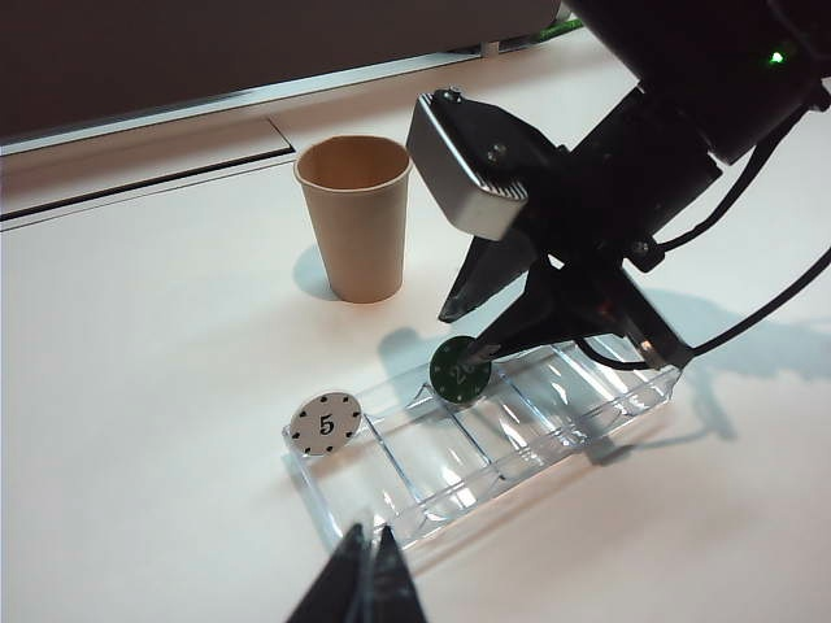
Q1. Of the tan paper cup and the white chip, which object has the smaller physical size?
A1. The white chip.

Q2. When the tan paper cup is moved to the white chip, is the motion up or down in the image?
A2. Down.

